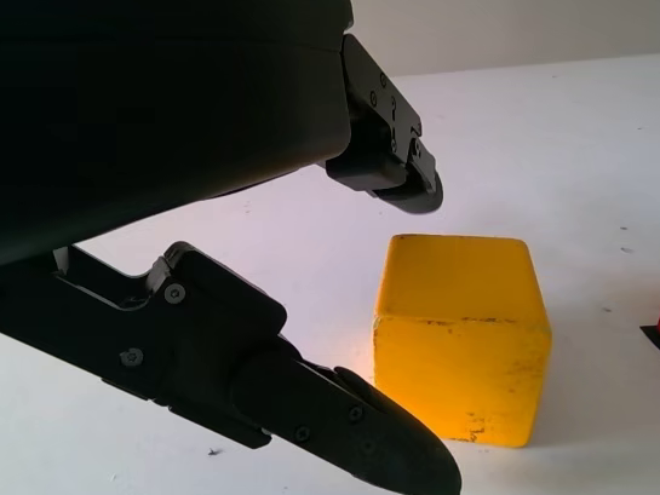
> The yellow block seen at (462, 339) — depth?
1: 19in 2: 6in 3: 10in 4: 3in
2
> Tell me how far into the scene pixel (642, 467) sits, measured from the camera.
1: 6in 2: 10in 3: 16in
1
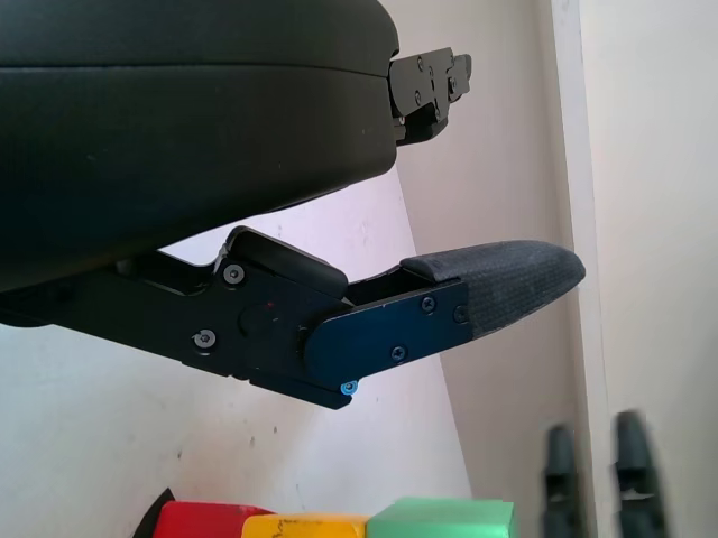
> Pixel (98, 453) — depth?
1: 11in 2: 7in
2
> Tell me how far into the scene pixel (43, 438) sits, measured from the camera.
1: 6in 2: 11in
1
